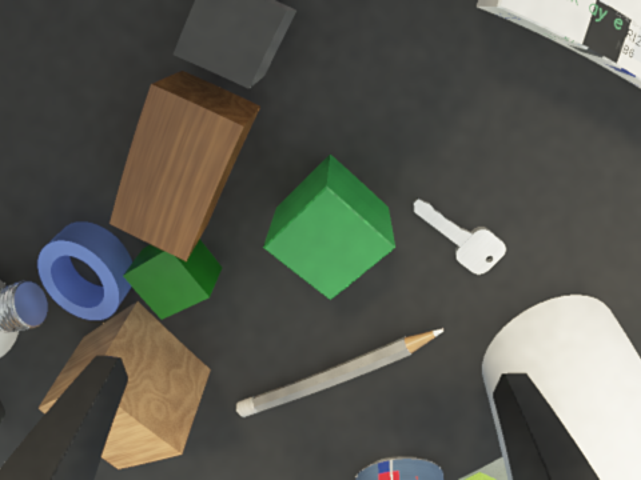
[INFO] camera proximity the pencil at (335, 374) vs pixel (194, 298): Pixel (194, 298)
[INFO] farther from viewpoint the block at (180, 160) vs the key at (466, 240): The key
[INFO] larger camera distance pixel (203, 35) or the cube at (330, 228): The cube at (330, 228)
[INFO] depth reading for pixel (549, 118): 15.4 cm
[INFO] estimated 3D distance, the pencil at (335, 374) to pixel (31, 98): 20.6 cm
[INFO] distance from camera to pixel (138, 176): 14.6 cm
